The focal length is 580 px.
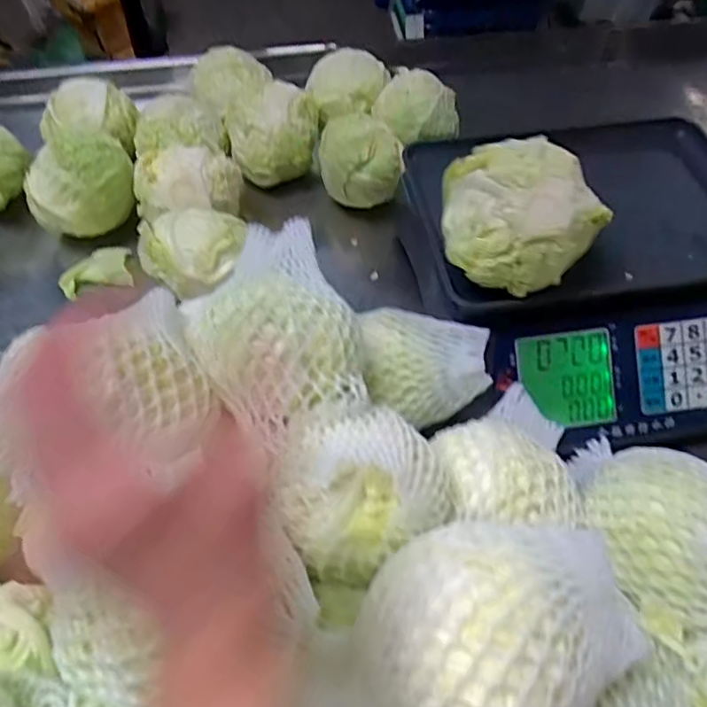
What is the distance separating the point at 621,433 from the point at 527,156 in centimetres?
26.7

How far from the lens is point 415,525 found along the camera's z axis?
0.384 metres

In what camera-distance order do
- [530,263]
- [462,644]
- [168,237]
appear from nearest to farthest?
[462,644] → [530,263] → [168,237]

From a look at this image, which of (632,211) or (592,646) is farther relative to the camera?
(632,211)

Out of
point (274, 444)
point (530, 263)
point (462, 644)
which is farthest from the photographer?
point (530, 263)

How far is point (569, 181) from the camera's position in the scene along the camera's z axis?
45.5 cm

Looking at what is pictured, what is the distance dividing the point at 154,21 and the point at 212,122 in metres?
0.931

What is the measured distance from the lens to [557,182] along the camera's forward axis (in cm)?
44.8

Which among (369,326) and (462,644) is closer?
(462,644)

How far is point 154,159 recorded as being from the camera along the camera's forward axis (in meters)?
0.640

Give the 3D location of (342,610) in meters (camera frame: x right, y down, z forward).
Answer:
(-0.007, 0.163, 0.368)

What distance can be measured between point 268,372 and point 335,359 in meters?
0.048

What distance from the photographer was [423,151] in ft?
1.964

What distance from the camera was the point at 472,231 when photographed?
0.459 metres

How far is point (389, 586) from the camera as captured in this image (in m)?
0.330

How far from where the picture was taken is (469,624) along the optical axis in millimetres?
285

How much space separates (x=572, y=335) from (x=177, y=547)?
41.7 cm

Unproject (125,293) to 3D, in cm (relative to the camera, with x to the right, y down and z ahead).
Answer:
(-25.6, -6.7, 65.4)

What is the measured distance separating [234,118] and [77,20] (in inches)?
43.59

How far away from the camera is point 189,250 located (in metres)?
0.576

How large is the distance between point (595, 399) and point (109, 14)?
1.538m

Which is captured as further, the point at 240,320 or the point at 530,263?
the point at 530,263

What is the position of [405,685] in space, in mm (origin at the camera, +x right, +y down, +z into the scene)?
(26, 166, 291)
